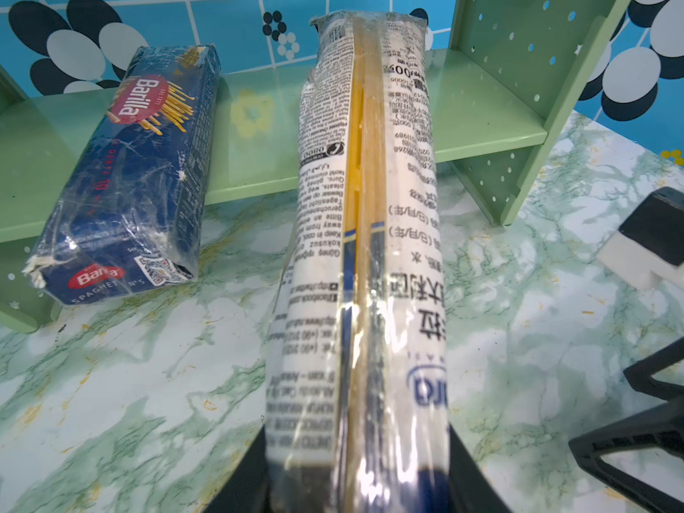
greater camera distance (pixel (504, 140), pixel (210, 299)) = pixel (210, 299)
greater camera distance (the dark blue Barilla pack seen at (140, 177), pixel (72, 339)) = pixel (72, 339)
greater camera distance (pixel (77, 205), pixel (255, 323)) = pixel (255, 323)
